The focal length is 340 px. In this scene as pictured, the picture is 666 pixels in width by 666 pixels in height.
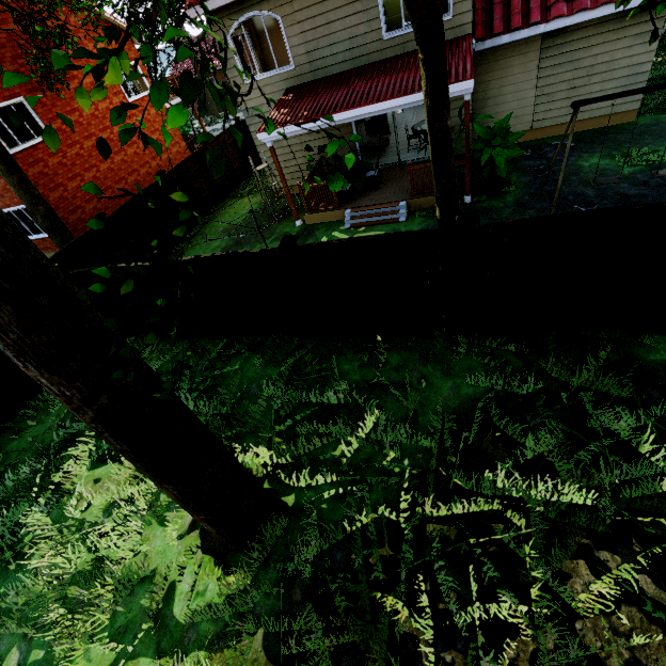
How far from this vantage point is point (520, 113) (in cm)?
1173

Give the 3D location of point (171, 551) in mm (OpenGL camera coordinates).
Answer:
(-2506, -3393, -5319)

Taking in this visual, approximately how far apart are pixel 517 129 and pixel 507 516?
12980mm

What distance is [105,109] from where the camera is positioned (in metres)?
16.3

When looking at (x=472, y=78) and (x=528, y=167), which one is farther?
(x=528, y=167)

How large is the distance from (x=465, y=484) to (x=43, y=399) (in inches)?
407

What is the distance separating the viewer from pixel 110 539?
5733 millimetres

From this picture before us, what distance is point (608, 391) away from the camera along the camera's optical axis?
521 cm

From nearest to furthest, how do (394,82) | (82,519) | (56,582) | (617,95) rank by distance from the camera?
(56,582), (82,519), (617,95), (394,82)

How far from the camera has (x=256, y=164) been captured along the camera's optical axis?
18923 millimetres

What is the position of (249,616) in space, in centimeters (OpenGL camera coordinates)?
(-107, -365, -439)

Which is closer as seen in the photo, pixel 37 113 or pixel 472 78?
pixel 472 78

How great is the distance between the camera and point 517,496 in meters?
4.57

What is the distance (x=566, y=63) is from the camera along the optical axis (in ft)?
34.6

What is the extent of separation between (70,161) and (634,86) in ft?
69.2

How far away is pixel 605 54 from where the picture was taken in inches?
402

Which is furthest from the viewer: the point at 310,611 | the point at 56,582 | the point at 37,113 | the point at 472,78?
the point at 37,113

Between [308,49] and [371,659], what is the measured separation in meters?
14.7

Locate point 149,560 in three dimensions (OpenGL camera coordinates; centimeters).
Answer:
(-282, -353, -530)

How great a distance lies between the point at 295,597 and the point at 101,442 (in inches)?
216

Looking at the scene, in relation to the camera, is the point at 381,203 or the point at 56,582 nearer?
the point at 56,582

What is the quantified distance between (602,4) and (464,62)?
457 cm

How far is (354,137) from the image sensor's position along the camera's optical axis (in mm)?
1952
